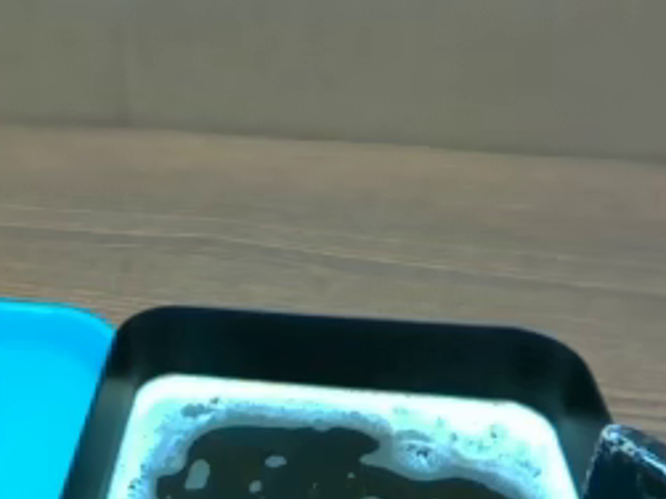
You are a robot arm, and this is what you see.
Compute the depth of pixel [168, 269] in camera coordinates.

Close to 47.7 centimeters.

Depth check: which is nearer the camera, pixel [598, 309] or pixel [396, 383]?

Pixel [396, 383] is nearer.

How far away does pixel [306, 396] sit from the point where this was shot?

About 38.2 centimeters.

Is pixel [553, 309] at a shallower depth than pixel [38, 471]? (yes/no)

no

Pixel [30, 388] — depth?

The camera is 37.6 centimeters from pixel [30, 388].

Between pixel [30, 388] and pixel [598, 309], how far is it?

roughly 28.6 centimeters

